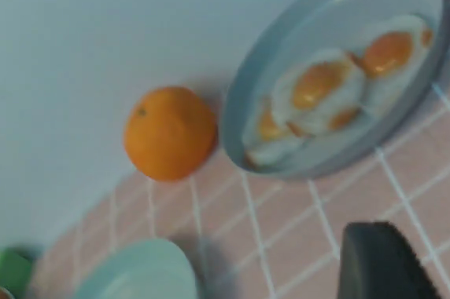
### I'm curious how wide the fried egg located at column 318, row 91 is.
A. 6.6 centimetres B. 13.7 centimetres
A.

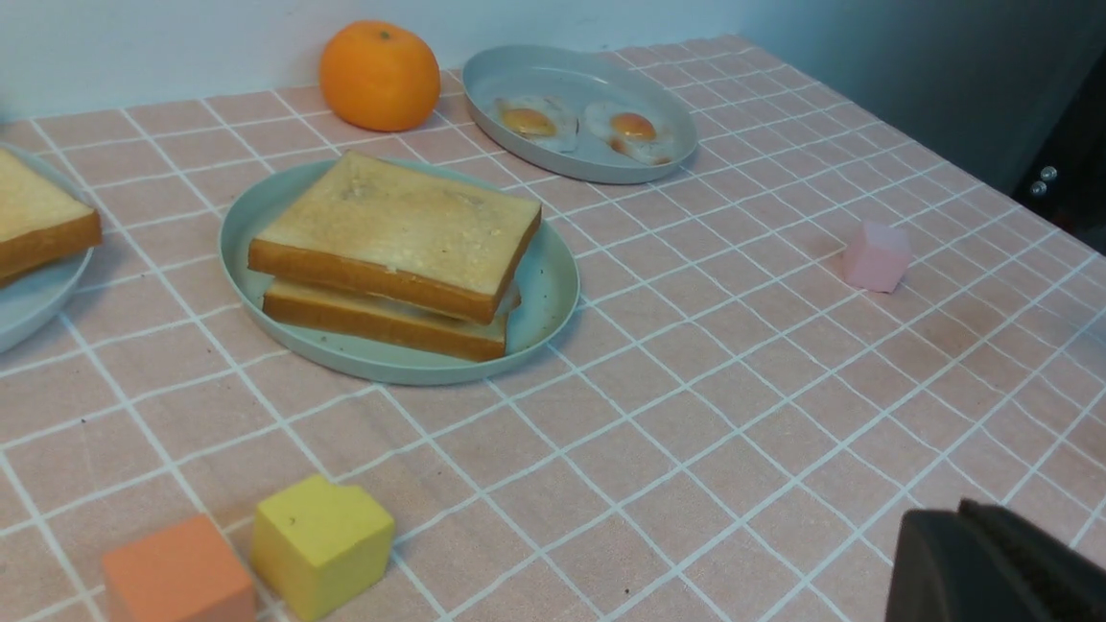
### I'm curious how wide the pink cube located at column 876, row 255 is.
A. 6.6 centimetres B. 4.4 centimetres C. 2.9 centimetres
B.

